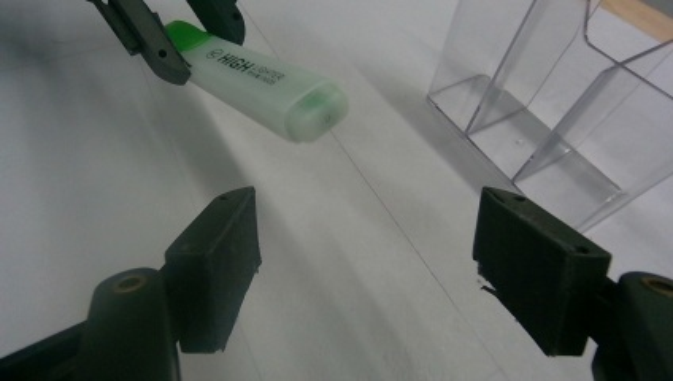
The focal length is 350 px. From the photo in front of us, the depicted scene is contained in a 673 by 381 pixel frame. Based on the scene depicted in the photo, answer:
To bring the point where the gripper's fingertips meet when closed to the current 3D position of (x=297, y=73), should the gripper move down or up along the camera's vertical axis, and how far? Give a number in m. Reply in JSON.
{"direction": "up", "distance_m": 0.045}

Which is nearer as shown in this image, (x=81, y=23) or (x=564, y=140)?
(x=564, y=140)

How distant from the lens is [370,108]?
9.15 inches

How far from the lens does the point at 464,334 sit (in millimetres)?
156

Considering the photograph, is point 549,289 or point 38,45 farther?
point 38,45

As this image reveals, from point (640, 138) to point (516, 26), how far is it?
7.1 centimetres

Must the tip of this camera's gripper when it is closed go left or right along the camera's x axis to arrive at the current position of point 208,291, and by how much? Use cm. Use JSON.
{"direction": "left", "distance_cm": 3.4}

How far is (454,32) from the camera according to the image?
0.643 feet

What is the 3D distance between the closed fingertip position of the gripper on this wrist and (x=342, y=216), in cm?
7.5

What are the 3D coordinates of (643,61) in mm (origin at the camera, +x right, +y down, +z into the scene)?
(149, -62, 166)

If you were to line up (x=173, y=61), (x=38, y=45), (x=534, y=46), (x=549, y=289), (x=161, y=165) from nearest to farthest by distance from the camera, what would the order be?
(x=549, y=289) < (x=173, y=61) < (x=534, y=46) < (x=161, y=165) < (x=38, y=45)

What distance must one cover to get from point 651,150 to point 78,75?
325 millimetres

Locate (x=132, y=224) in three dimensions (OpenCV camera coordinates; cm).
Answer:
(-10.5, 1.8, 17.8)

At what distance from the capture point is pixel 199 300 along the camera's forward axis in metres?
0.068

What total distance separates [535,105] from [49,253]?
0.249 meters

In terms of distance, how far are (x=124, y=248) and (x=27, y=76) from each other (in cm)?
15.8

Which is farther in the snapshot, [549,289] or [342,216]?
[342,216]

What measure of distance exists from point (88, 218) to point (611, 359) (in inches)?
8.44

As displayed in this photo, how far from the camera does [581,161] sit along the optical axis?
6.50 inches

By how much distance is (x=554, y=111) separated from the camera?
0.161m

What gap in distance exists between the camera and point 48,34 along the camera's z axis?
10.03 inches

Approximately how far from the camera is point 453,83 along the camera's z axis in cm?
21.4

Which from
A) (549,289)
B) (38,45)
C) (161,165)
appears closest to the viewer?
(549,289)

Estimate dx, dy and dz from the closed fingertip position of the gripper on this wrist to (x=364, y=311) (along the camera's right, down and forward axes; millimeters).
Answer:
(4, 50, 48)

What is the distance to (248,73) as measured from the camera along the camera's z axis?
0.402ft

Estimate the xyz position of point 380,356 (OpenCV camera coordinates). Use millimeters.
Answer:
(19, 73, 150)

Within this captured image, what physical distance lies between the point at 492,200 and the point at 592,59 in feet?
0.305
